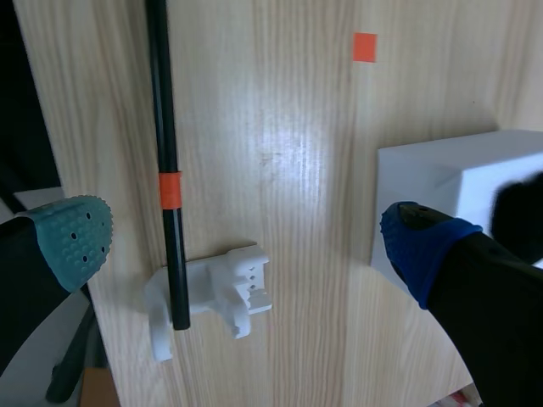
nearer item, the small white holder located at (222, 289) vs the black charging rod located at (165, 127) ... black charging rod
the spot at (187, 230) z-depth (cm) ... 22.5
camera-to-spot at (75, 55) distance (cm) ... 17.2
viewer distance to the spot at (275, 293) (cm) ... 27.0
